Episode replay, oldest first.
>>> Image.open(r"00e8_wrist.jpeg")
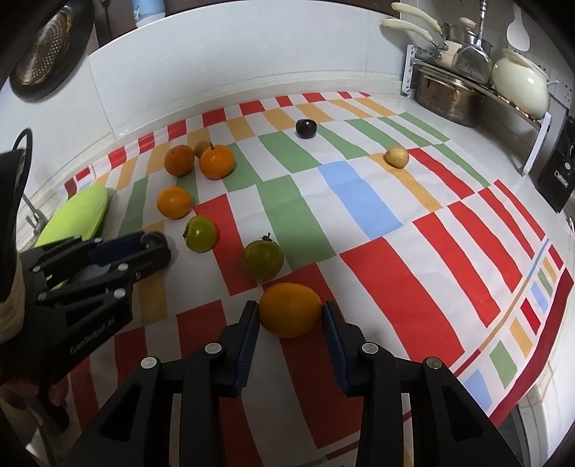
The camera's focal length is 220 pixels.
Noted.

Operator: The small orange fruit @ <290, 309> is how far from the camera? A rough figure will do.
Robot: 0.11 m
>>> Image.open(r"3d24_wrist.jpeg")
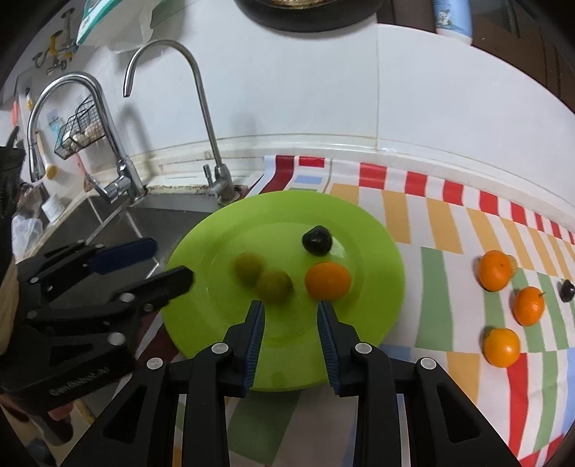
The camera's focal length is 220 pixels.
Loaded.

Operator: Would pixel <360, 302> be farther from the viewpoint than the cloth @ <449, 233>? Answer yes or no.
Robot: no
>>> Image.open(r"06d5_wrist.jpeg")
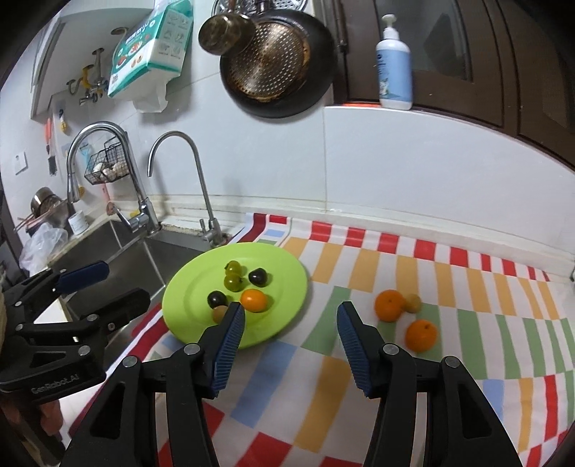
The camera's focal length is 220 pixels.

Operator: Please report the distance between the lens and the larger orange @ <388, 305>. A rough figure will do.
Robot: 0.24 m
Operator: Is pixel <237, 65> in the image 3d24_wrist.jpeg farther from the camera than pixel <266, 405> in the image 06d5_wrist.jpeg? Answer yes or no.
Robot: yes
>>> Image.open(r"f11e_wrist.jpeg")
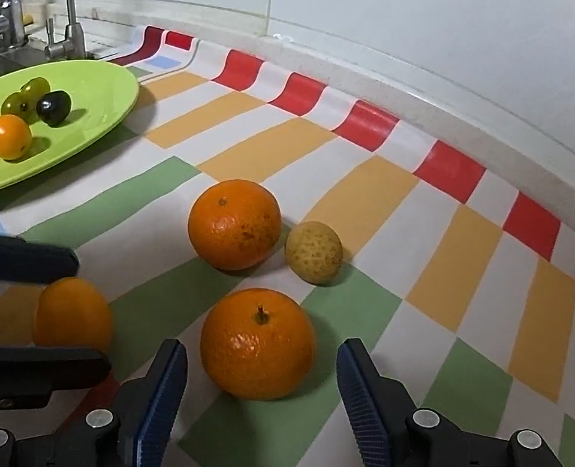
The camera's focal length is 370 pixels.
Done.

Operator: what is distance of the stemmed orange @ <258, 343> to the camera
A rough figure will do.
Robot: 0.11 m
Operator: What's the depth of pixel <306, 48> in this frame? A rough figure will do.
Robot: 0.30 m
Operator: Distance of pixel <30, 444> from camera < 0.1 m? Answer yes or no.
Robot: yes
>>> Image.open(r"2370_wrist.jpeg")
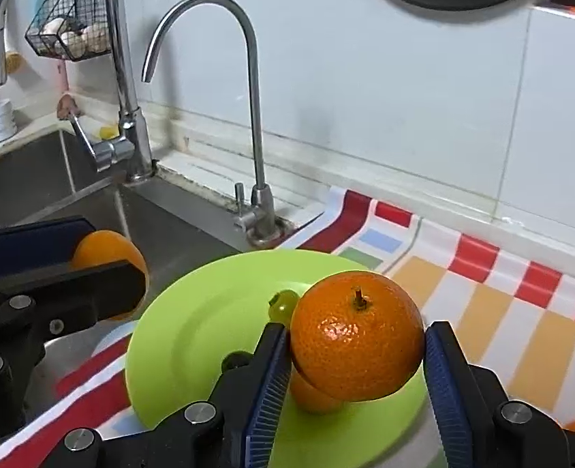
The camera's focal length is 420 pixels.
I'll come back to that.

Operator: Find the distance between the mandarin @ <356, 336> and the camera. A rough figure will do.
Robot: 0.11 m
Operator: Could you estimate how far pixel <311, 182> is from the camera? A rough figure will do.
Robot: 0.50 m
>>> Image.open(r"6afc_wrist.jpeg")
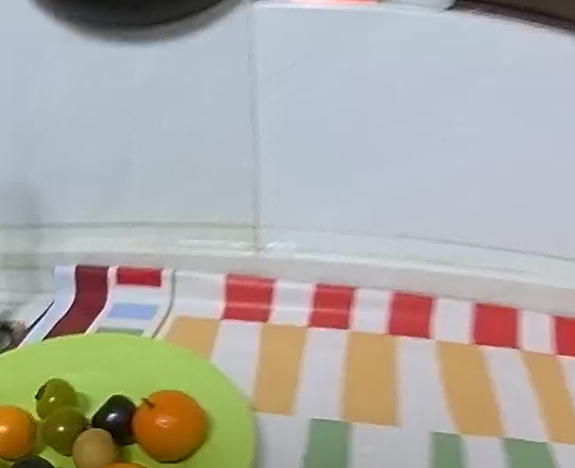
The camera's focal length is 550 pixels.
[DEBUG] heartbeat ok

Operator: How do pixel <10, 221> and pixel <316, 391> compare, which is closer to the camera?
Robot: pixel <316, 391>
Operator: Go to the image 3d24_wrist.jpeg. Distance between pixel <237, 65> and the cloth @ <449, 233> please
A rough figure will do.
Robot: 0.39 m
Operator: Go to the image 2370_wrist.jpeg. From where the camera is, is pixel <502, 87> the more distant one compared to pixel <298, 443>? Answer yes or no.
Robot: yes
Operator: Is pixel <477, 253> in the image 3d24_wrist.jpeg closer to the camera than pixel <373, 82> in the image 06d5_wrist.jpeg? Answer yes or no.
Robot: yes
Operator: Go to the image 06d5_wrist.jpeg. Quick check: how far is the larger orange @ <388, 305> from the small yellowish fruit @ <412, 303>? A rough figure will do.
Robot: 0.04 m
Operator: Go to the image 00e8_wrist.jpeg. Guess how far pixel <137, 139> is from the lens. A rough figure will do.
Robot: 0.31 m
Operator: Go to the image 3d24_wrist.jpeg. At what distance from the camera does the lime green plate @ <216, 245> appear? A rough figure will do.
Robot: 0.23 m
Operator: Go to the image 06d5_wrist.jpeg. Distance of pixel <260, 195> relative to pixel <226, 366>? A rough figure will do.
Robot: 0.44 m
